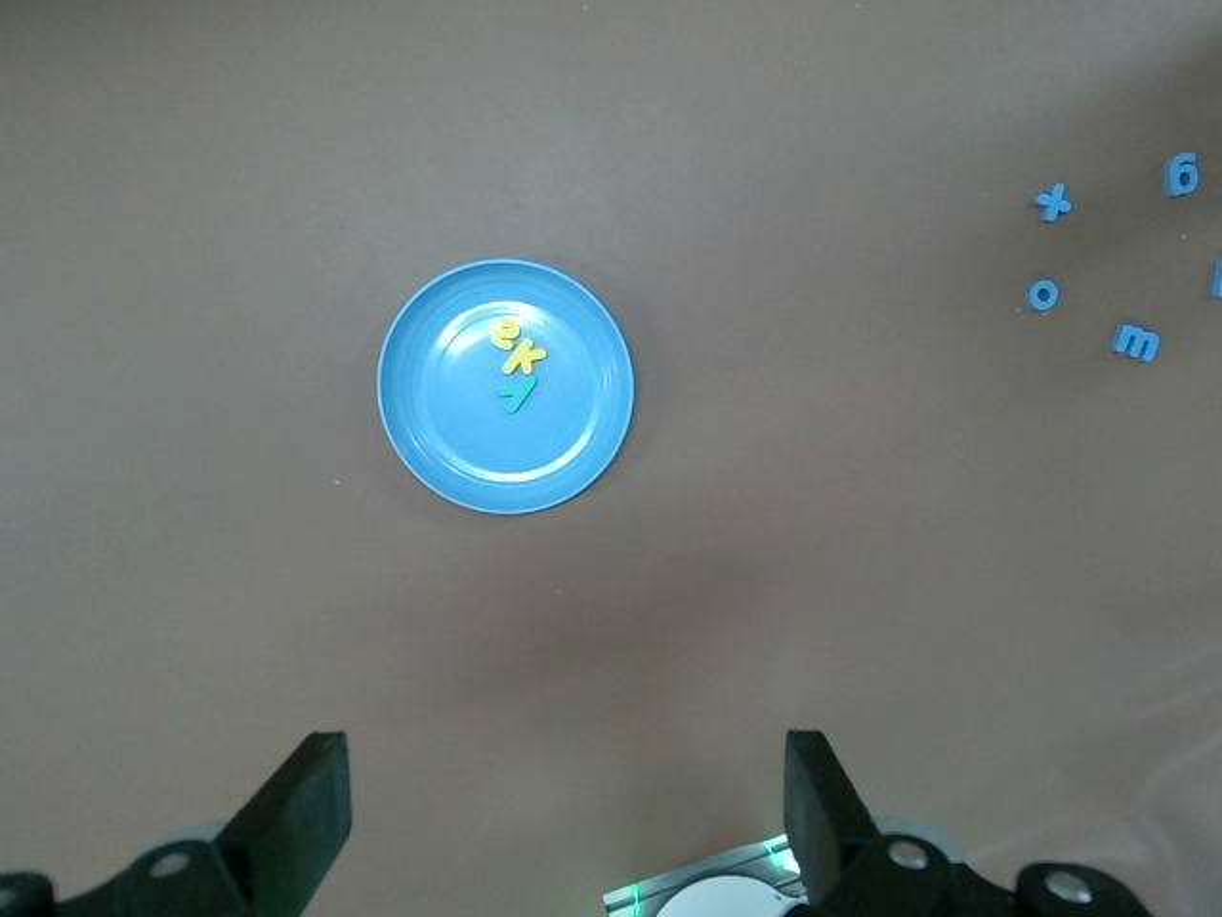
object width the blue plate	0.197 m
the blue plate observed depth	0.590 m
